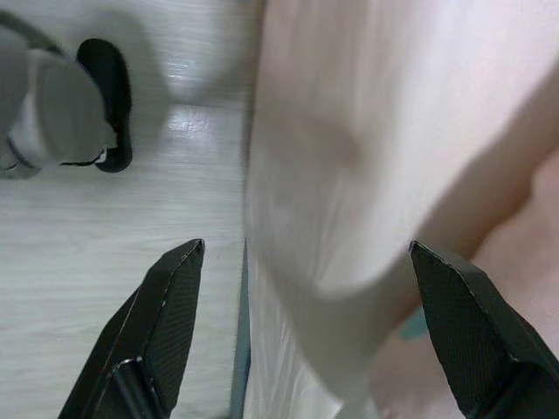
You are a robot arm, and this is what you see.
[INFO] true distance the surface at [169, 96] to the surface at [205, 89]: 5.9 cm
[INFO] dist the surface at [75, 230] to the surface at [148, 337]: 66.6 cm
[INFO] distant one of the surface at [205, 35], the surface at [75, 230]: The surface at [75, 230]
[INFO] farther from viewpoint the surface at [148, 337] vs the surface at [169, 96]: The surface at [169, 96]
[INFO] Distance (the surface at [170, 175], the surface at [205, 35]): 24.0 cm
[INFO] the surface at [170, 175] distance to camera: 62.9 cm
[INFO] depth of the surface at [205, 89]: 57.5 cm
